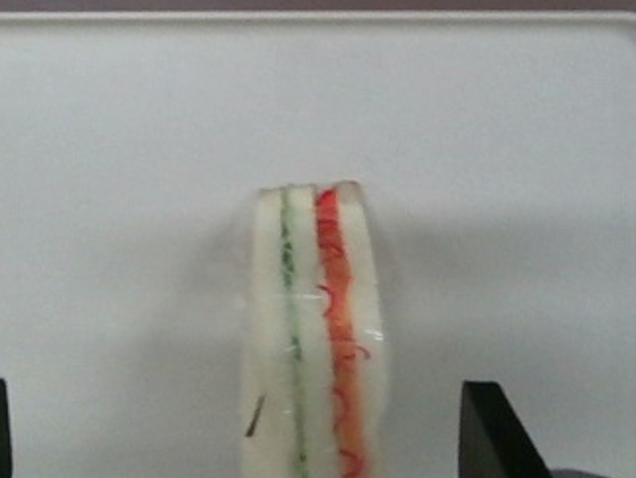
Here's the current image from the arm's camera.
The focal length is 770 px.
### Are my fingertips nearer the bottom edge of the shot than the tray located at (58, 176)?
Yes.

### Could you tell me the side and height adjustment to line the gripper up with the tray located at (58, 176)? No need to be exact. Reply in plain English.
Approximately 10 centimetres to the left and 1 centimetre up.

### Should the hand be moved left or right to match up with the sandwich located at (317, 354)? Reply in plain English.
Right, judging by the image.

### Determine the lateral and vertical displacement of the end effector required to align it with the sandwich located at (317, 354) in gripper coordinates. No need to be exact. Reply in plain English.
To line the gripper up with the sandwich located at (317, 354) in its own frame, it should move 2 centimetres to the right and 5 centimetres down.

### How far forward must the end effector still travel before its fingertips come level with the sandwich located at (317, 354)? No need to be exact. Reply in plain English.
Approx. 13 centimetres.

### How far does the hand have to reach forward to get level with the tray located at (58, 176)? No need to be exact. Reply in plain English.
Looks like 19 centimetres.

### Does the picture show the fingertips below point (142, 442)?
No.

